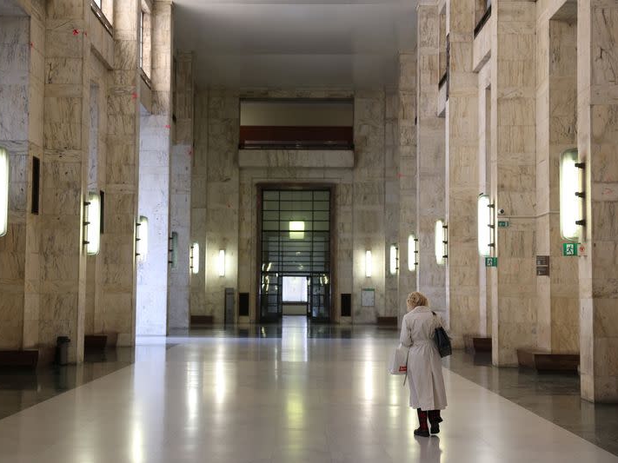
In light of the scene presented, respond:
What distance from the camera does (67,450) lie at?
25.4 ft

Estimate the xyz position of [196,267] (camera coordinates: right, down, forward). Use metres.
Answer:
(-4.36, 1.39, 33.94)

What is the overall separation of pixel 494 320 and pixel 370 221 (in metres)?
19.8

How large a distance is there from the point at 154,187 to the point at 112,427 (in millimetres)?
16941

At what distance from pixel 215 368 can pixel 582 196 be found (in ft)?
23.3

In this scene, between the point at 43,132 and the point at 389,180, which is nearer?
the point at 43,132

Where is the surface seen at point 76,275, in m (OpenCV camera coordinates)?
(-4.26, 0.81, 15.97)

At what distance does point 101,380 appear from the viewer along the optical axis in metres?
13.4

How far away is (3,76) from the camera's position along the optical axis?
50.1 feet

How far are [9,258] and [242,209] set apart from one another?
2161 cm

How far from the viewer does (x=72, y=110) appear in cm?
1620

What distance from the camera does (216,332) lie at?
2810cm

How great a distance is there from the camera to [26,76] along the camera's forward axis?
15.3 meters

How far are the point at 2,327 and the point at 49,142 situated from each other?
3508 mm

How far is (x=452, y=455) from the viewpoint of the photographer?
7735mm

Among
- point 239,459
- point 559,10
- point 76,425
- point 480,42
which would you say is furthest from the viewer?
point 480,42

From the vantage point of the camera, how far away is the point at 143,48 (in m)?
25.5

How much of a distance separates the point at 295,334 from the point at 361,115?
12.5 meters

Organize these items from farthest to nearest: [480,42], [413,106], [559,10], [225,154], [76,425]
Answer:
[225,154]
[413,106]
[480,42]
[559,10]
[76,425]

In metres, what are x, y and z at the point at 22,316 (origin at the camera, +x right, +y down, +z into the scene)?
(-5.01, 1.49, 15.21)

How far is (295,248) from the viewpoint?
38839mm

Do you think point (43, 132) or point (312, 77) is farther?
point (312, 77)
